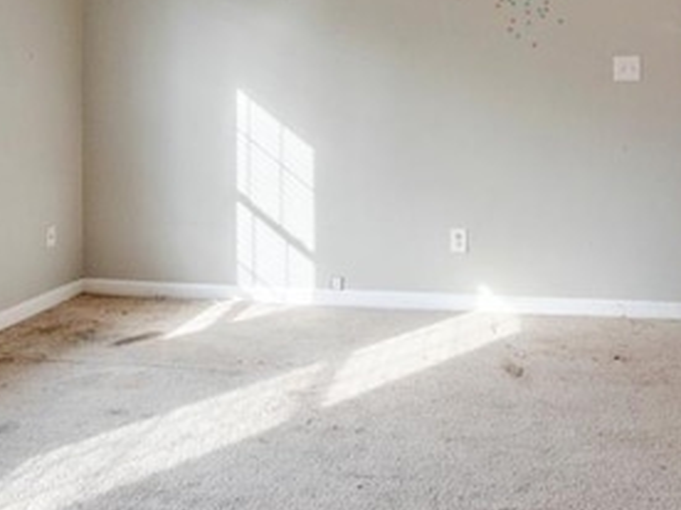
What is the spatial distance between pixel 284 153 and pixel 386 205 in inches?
23.7

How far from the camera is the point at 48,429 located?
7.74ft

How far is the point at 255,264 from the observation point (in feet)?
12.4

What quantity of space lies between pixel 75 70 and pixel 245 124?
0.97 m

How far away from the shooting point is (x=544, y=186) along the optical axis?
11.0 feet

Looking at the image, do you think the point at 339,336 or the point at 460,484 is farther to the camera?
the point at 339,336

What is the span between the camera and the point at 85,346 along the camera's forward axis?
3.14 metres

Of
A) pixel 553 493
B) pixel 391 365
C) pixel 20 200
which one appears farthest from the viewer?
pixel 20 200

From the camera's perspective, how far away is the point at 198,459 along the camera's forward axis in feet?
7.01

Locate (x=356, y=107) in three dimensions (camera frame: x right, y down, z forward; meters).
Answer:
(0.09, -0.78, 3.48)

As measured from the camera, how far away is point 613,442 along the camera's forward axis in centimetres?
213

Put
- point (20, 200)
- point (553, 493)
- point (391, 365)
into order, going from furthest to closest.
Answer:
point (20, 200), point (391, 365), point (553, 493)

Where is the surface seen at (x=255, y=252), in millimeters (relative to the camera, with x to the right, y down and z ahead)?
(-442, -37, 3752)

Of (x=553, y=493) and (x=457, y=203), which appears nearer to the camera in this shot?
(x=553, y=493)

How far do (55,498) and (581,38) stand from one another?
2.84 meters

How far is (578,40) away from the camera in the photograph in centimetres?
318

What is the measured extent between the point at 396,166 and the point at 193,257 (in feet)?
4.00

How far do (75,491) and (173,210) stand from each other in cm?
202

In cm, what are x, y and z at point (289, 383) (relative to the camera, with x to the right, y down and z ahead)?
(-18, 46, 268)

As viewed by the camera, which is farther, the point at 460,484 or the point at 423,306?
the point at 423,306

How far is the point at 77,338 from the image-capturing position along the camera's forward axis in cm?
323

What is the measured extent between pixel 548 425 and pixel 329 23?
222 centimetres

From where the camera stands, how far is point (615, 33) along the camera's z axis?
3.14 metres
